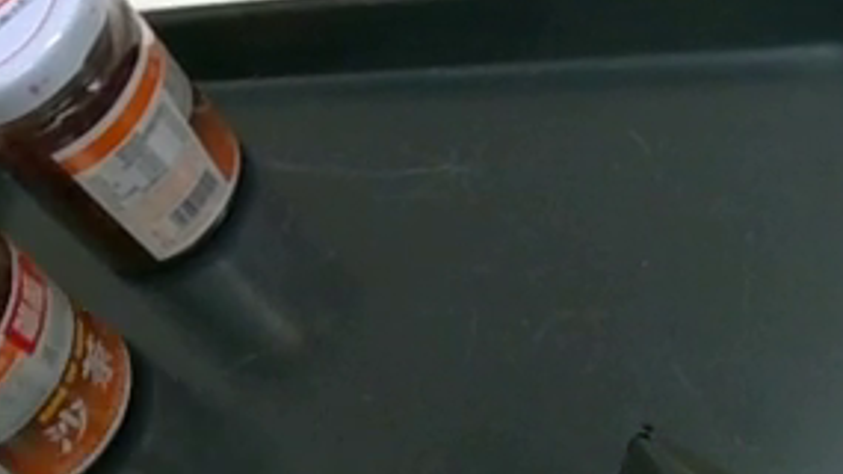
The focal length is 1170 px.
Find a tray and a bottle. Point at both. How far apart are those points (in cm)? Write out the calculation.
Tray: at (551, 214), depth ≈ 32.7 cm
Bottle: at (28, 51), depth ≈ 30.1 cm
Offset across the image ≈ 14.6 cm
Depth offset = 32.7 - 30.1 = 2.6 cm
Straight-line distance = sqrt(offset across the image^2 + depth offset^2) = sqrt(14.6^2 + 2.6^2) = 14.8 cm
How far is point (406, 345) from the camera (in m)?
0.328
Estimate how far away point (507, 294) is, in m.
0.321
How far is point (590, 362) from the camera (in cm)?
30.2
